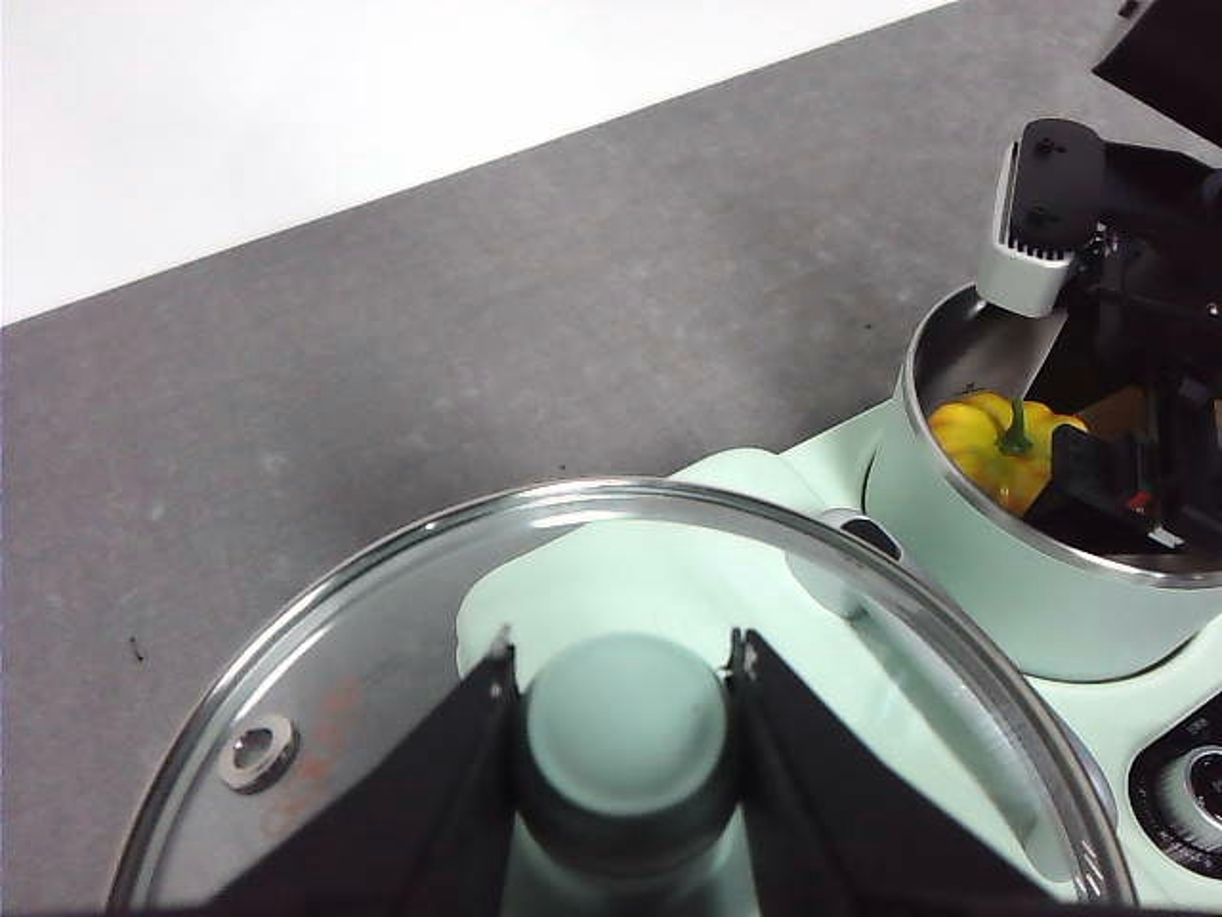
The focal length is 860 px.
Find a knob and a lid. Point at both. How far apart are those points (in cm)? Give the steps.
Knob: pixel (1190, 784), depth ≈ 31.5 cm
Lid: pixel (562, 564), depth ≈ 18.9 cm
Gap across the image ≈ 23.8 cm
Depth gap = 31.5 − 18.9 = 12.6 cm
Total distance = √(gap across the image² + depth gap²) = √(23.8² + 12.6²) = 26.9 cm
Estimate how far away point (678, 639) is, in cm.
18.4
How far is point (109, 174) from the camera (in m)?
0.53
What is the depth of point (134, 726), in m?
0.40
